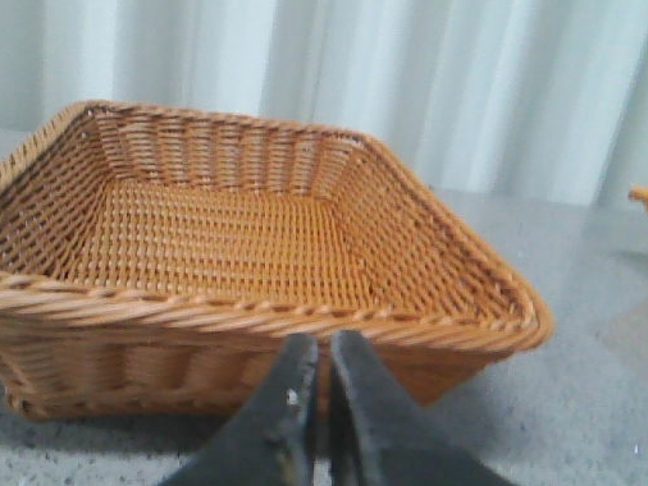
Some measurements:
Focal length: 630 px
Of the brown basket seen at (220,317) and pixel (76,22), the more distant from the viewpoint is pixel (76,22).
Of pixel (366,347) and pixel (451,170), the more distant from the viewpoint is pixel (451,170).
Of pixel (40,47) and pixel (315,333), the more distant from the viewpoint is pixel (40,47).
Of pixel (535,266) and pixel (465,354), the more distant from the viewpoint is pixel (535,266).
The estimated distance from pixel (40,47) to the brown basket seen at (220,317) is 531 mm.
